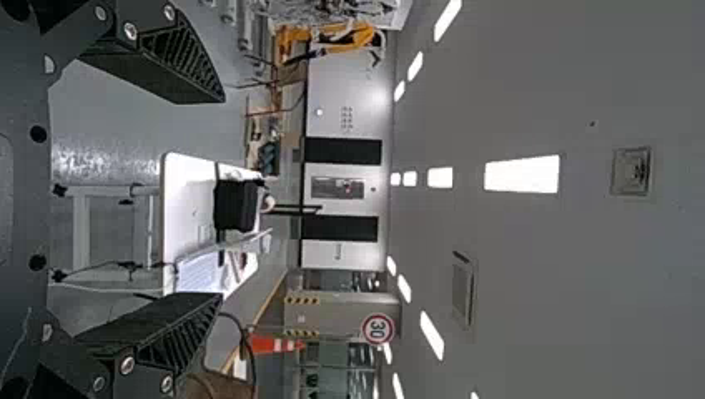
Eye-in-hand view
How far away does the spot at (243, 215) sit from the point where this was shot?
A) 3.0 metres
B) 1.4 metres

B

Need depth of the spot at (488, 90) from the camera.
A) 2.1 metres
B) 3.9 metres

B

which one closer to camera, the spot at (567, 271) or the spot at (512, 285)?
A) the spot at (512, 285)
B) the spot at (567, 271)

B

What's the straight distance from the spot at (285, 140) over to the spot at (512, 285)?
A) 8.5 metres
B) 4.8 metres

B

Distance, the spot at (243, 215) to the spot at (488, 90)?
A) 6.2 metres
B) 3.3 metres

B

